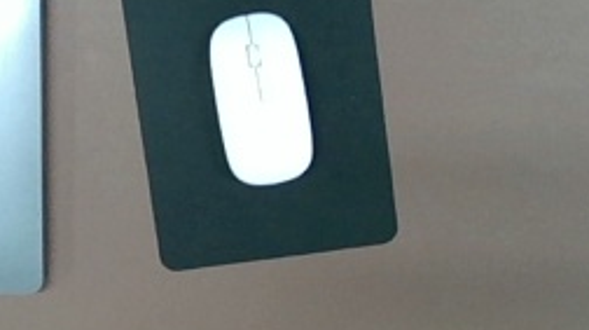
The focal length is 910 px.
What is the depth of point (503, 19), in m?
0.60
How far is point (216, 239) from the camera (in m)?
0.63
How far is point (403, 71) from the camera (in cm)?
61.0
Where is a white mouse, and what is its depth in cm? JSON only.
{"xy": [255, 52], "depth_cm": 59.2}
